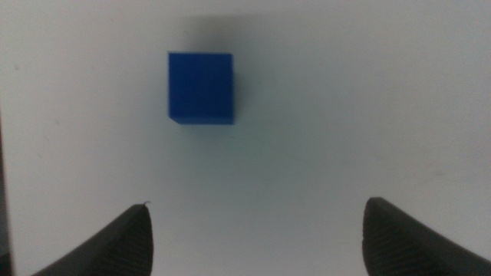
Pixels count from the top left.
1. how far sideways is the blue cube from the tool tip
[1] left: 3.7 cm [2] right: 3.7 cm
[1]
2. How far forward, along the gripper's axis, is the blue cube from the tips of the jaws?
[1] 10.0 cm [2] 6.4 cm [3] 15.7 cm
[3]
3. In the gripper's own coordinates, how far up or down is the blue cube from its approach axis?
Up: 1.4 cm.
